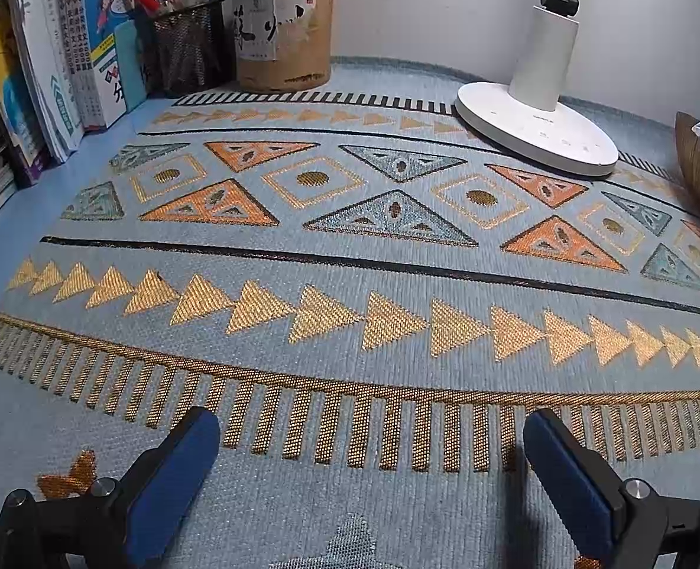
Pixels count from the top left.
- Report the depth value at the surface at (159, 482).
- Roughly 7.0 centimeters
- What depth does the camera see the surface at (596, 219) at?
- Roughly 20.1 centimeters
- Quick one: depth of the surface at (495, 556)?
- Roughly 8.4 centimeters
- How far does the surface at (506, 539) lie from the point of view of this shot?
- Roughly 8.8 centimeters
